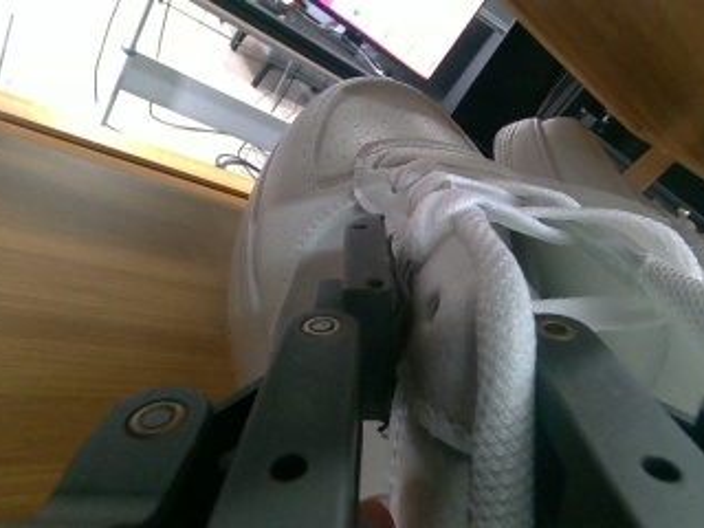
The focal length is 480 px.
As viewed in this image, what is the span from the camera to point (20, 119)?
0.737 feet

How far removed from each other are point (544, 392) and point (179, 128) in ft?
7.736

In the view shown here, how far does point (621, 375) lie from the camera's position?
0.064 m

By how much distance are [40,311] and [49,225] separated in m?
0.045

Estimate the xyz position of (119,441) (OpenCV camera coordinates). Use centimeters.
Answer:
(-2.7, 2.1, 5.8)

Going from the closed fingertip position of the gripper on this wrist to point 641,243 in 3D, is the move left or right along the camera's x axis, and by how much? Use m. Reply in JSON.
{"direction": "right", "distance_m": 0.047}

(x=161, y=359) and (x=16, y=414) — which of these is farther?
(x=161, y=359)

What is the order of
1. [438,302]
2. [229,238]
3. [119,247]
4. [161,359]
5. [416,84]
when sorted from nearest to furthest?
1. [438,302]
2. [161,359]
3. [119,247]
4. [229,238]
5. [416,84]

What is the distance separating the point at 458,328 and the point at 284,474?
3.7 cm

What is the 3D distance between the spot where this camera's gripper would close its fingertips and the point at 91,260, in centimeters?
14.3

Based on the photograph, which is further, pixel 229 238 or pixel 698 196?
pixel 698 196

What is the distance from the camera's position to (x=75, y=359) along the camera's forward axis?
6.20 inches

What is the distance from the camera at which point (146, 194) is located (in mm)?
243

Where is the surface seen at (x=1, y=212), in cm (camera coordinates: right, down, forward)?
(-13.0, -1.9, 18.4)

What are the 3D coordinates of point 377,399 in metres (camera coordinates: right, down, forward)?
(0.005, 0.024, 0.085)

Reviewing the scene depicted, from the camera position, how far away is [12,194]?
19.3 cm

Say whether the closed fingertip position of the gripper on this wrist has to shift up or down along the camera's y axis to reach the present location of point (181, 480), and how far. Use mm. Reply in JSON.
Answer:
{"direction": "down", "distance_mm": 21}

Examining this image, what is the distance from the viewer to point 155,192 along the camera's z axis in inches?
9.80

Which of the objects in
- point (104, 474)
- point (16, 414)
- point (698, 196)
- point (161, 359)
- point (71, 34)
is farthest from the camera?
point (71, 34)

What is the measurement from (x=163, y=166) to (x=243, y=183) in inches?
2.01

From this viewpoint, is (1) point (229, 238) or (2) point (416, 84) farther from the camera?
(2) point (416, 84)

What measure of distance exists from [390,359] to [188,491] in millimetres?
40

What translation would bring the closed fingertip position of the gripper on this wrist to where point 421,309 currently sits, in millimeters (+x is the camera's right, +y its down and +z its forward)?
(-4, 6, -22)

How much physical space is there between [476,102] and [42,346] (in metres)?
1.648

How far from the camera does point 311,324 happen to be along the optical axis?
0.079m

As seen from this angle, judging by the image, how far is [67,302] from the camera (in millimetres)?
172

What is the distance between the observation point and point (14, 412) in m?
0.136
